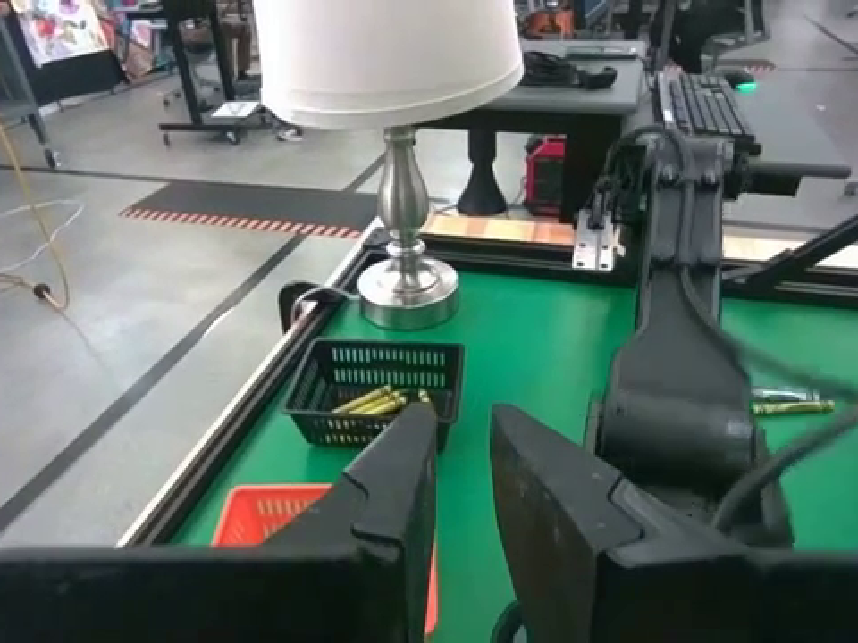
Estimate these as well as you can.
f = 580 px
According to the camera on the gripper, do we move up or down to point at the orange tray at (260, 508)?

Down.

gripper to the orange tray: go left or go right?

Left.

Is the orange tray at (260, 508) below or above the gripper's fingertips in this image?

Below.

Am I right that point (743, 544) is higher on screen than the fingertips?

No.

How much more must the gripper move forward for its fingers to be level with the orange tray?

Roughly 265 millimeters.

